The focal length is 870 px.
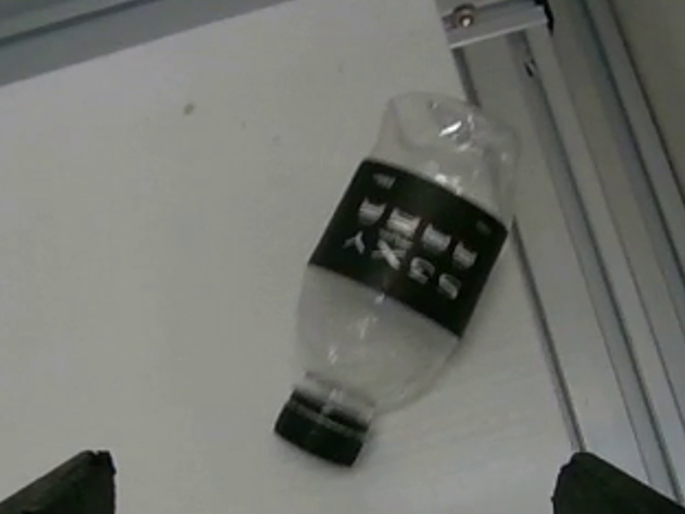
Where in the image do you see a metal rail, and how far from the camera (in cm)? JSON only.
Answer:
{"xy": [631, 315], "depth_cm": 33.7}

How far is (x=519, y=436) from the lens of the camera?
1.035ft

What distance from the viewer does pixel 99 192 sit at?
0.386 metres

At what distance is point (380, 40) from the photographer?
1.289 feet

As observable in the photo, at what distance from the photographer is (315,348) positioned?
307 mm

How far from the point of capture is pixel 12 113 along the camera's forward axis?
410 mm

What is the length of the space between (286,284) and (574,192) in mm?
125

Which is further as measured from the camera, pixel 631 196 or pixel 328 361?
pixel 631 196

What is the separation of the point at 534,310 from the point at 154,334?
15.4 centimetres

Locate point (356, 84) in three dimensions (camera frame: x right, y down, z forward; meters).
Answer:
(0.006, -0.074, 0.386)

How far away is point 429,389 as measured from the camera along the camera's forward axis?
12.91 inches

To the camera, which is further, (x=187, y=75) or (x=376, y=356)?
(x=187, y=75)

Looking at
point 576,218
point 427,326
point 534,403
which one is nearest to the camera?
point 427,326

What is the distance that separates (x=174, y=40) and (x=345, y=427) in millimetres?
208

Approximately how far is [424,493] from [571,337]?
0.271 feet

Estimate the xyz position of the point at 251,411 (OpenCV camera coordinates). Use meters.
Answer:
(-0.036, 0.061, 0.335)

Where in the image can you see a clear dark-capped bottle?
[400, 280]

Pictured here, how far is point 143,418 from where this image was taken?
34.1 cm

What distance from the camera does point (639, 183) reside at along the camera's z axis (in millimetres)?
368
